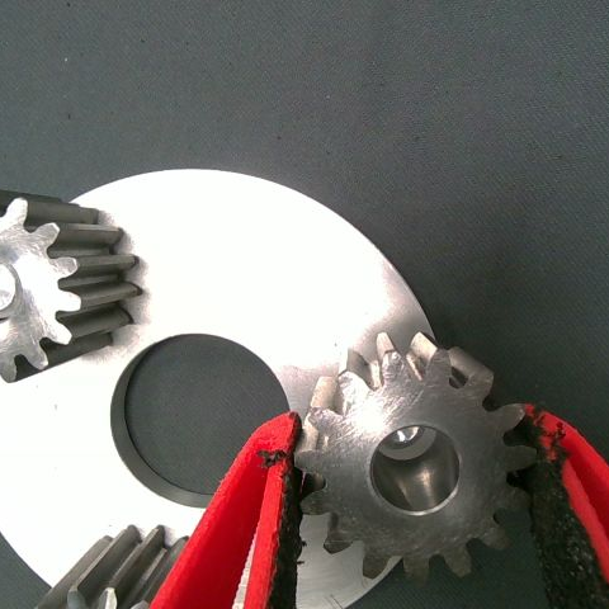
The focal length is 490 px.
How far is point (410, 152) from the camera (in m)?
0.134
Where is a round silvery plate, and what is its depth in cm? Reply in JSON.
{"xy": [274, 279], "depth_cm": 13.2}
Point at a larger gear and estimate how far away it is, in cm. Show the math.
Location: (350, 432)
Opposite edges: (303, 425), (523, 498)
Size in pixels = √((523 − 303)² + (498 − 425)²) = 232 px
Actual size ≈ 4.0 cm
Distance from the camera = focal length × actual size ÷ size in pixels = 490 × 4.0 ÷ 232 = 8.4 cm
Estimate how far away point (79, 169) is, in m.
0.134
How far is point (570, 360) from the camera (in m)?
0.142
